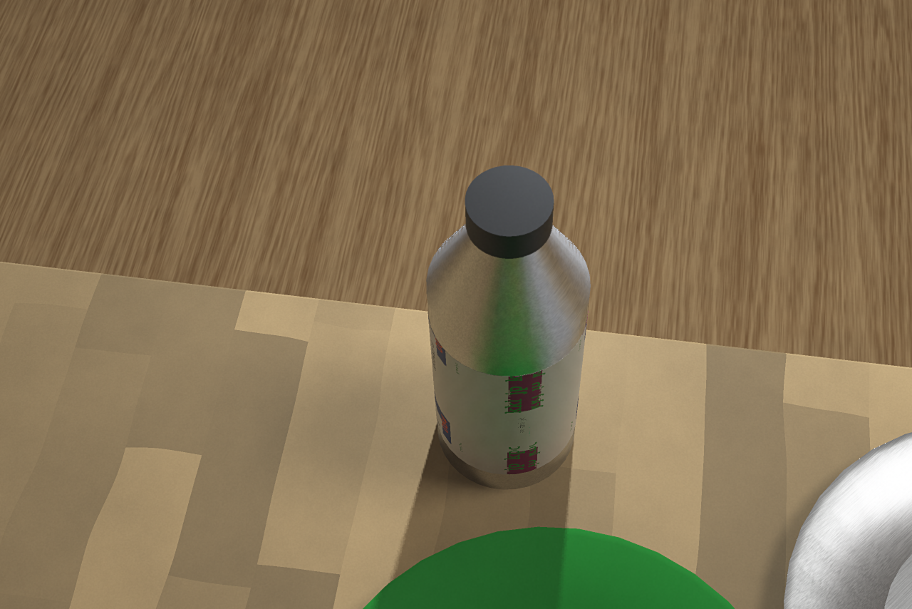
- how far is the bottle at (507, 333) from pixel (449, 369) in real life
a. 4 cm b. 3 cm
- a
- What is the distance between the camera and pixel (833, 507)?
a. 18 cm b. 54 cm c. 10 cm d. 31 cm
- b
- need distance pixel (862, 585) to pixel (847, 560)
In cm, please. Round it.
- 1 cm
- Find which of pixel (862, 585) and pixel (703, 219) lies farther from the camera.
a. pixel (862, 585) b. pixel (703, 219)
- b
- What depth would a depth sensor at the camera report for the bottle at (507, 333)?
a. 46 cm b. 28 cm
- a
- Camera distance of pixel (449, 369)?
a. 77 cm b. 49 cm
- b
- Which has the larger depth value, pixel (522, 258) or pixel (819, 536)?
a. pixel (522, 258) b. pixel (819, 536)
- b
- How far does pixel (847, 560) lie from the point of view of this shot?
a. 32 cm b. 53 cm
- b
